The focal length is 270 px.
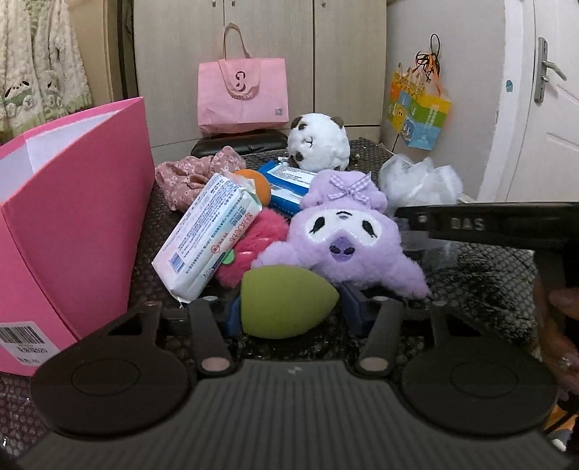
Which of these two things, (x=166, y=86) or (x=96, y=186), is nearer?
(x=96, y=186)

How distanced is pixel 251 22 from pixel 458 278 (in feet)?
3.430

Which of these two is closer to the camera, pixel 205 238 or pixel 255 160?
pixel 205 238

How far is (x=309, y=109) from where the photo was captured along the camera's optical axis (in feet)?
3.447

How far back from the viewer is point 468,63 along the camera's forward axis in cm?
58.0

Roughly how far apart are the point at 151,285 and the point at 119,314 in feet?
0.114

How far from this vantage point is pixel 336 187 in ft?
0.636

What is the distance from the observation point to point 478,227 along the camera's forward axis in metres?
0.119

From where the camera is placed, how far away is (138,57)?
0.742m

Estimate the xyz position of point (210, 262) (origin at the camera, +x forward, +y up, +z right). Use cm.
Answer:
(15.5, -2.3, -4.9)

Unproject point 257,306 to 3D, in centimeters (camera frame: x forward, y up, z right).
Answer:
(12.5, -3.9, -1.7)

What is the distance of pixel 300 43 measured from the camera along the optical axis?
34.88 inches

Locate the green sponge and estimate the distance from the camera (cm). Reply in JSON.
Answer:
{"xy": [286, 300], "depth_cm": 12.7}

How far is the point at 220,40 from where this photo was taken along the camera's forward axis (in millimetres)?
802

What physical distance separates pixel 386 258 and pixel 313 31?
3.473 feet

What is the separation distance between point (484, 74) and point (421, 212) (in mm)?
729

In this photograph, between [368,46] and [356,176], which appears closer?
[356,176]

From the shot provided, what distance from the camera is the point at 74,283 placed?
0.093 meters
